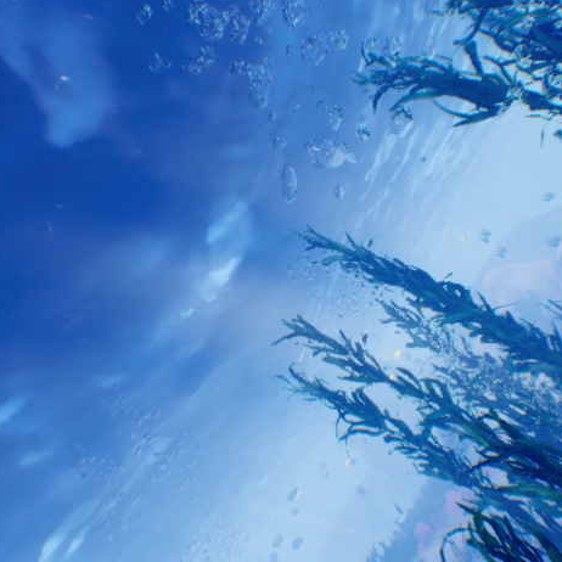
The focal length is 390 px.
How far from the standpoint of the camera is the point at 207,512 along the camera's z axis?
26121mm

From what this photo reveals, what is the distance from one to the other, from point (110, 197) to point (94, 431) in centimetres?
751

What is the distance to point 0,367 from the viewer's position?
8.53 metres

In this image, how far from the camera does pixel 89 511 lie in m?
14.3

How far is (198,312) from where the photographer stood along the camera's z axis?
43.5ft

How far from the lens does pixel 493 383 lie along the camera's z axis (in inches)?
313

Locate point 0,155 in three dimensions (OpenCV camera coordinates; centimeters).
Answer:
(-444, -202, 647)

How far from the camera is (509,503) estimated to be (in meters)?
5.99

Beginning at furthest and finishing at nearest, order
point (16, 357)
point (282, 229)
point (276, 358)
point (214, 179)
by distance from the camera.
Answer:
1. point (276, 358)
2. point (282, 229)
3. point (214, 179)
4. point (16, 357)

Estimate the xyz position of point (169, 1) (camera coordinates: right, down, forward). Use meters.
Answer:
(-2.03, -5.16, 7.20)

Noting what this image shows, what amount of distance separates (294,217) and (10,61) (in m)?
10.3

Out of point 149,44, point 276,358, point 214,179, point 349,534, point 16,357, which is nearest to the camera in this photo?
point 149,44

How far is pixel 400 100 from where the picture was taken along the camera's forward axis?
587 cm

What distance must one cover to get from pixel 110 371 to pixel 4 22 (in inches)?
331

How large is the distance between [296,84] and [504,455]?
34.6 ft

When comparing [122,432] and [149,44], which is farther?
[122,432]

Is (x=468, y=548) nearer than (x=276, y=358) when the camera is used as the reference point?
Yes

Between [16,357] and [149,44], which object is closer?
[149,44]

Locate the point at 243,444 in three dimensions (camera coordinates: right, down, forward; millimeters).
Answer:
(-2214, 10238, 24980)

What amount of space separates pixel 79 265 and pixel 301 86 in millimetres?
7799

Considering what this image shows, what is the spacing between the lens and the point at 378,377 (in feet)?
22.6

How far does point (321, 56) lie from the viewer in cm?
1139

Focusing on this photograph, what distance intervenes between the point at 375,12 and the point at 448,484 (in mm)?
19131
